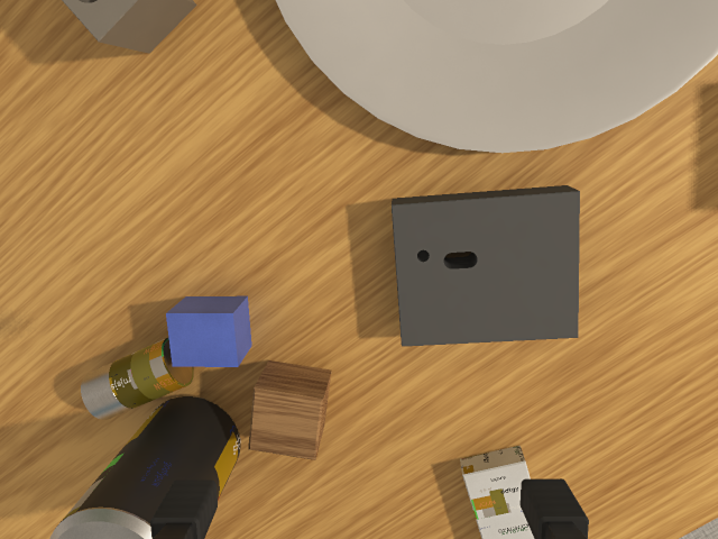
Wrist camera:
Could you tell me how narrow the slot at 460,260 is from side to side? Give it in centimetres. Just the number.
1

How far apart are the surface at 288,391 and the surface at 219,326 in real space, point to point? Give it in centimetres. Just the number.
6

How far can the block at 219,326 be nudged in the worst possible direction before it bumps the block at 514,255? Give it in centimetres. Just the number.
10

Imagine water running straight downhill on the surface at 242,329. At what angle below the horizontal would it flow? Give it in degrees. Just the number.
90

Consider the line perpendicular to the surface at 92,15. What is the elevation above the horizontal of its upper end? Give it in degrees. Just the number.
90

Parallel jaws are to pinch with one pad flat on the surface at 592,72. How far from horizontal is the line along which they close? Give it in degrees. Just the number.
70

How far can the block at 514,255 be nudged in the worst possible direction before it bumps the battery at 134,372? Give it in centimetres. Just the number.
14

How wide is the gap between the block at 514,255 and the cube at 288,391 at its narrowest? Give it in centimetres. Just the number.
5

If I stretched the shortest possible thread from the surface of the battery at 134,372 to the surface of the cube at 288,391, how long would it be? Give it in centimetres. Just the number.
5

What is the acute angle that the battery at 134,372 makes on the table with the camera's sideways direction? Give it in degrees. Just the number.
25

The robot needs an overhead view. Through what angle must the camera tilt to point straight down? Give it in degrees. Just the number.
16

